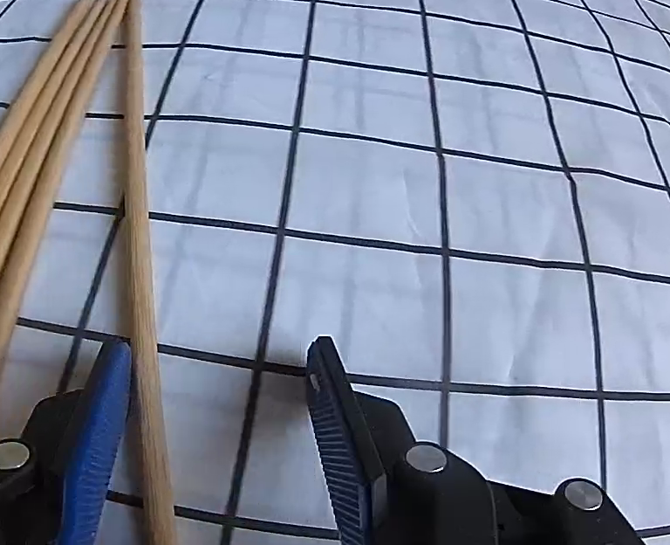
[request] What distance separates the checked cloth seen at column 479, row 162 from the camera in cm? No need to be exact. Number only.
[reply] 17
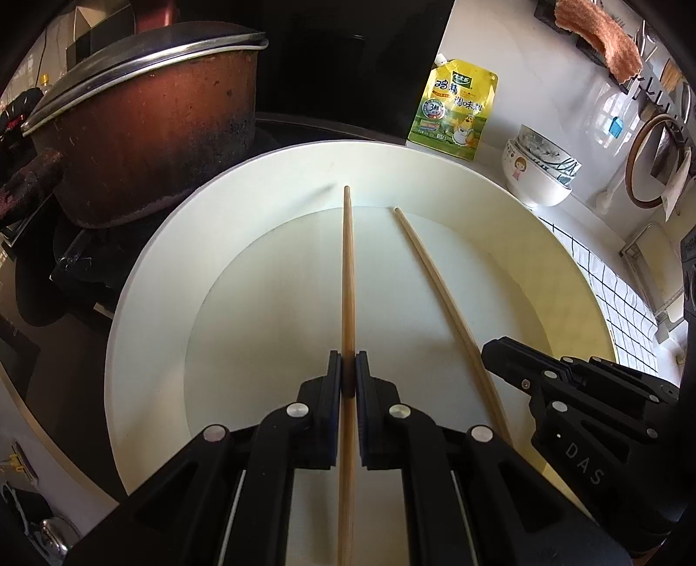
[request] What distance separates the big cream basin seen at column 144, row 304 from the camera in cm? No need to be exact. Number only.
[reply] 9
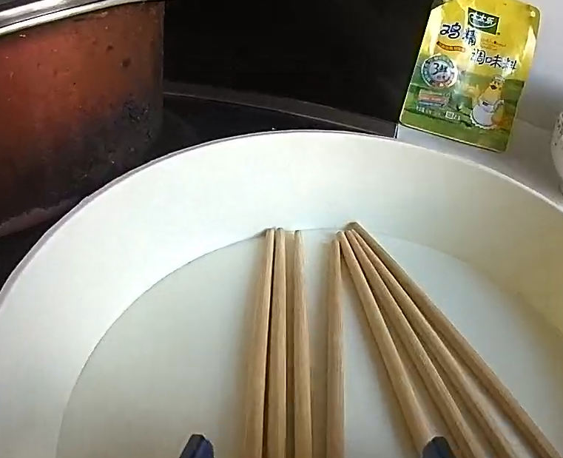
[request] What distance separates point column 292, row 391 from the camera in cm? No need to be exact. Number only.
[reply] 17
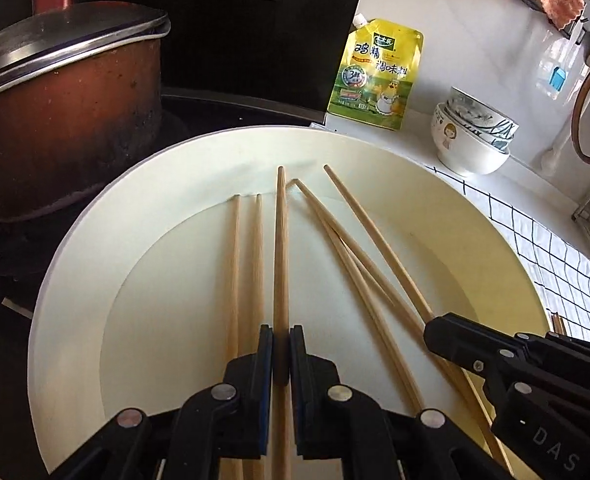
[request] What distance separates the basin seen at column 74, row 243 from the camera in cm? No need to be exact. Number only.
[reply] 11
